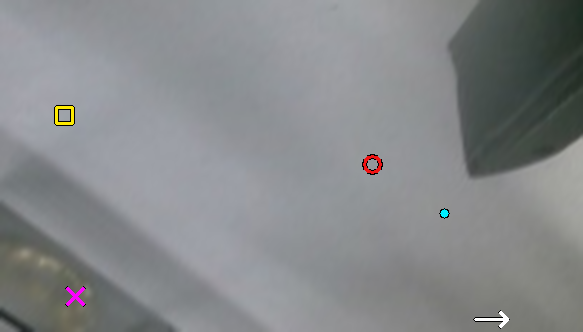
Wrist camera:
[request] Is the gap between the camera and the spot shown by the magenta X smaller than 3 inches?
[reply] Nope
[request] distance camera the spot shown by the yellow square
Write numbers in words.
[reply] Six inches
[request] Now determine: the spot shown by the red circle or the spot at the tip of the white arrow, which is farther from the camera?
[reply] The spot at the tip of the white arrow
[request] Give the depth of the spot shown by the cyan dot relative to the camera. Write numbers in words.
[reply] Seven inches
